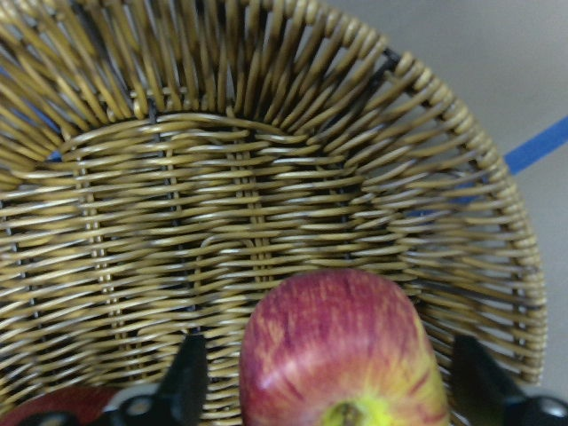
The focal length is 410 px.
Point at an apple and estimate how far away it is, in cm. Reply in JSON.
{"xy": [338, 354], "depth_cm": 10.7}
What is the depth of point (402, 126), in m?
0.14
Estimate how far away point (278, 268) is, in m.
0.16
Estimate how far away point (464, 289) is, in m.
0.16
